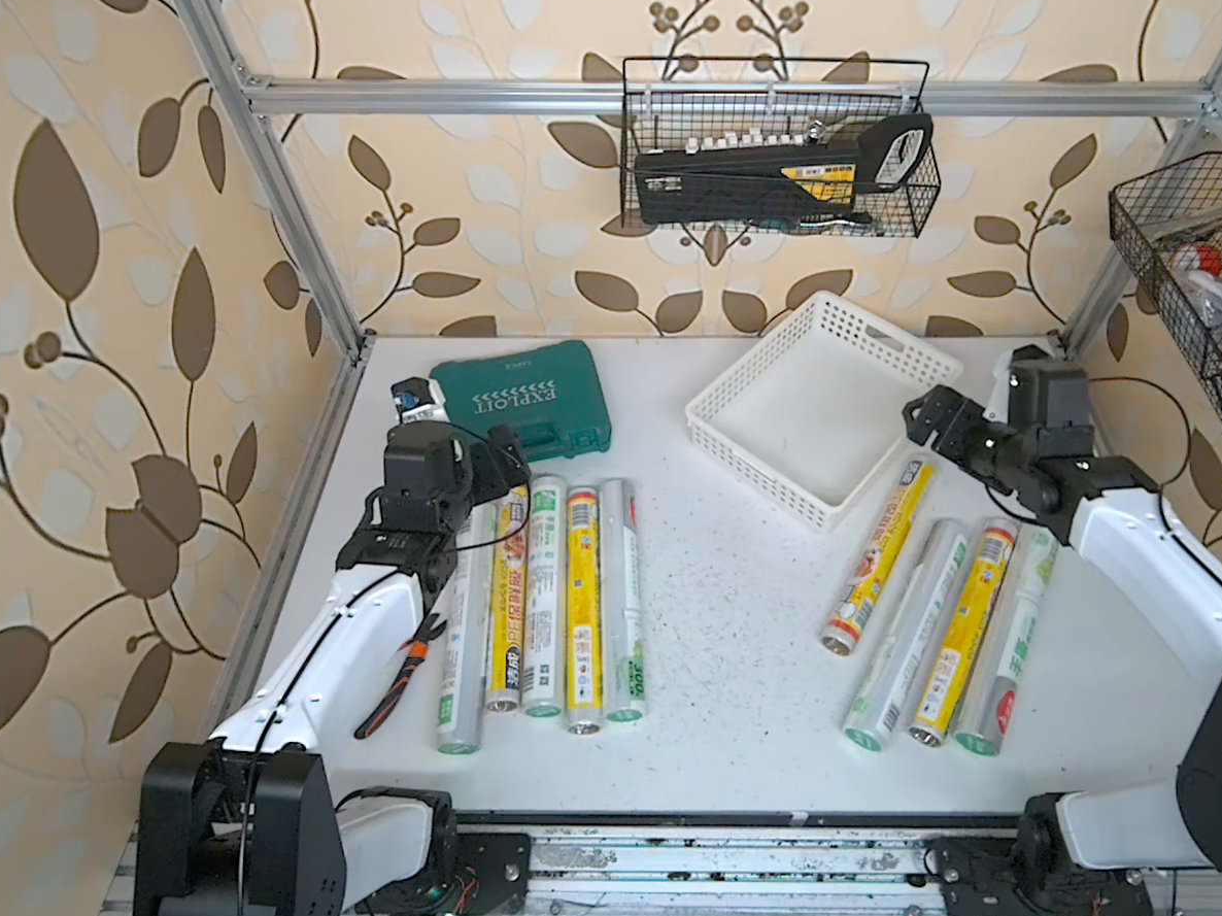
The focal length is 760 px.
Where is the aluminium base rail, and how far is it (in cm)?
(573, 877), 76.3 cm
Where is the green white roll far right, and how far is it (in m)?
(1006, 643), 0.865 m
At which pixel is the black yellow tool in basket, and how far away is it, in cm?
(826, 171), 82.3 cm
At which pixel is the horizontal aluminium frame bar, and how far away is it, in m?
(259, 97), 0.929 m
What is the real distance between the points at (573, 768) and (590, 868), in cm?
10.4
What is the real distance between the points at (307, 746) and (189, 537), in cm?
55.6
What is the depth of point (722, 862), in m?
0.76
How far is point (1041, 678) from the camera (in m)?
0.90
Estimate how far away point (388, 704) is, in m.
0.85
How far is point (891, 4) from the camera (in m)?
0.86
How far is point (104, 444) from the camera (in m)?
0.74
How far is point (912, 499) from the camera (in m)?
1.00
